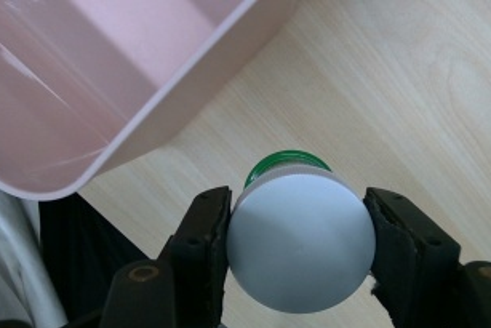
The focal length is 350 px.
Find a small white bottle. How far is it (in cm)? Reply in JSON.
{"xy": [301, 236], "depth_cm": 8.5}
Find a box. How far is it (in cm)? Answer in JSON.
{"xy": [71, 82], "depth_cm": 23.7}
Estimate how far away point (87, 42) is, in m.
0.232
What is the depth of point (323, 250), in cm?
8.5
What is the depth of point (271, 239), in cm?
8.5
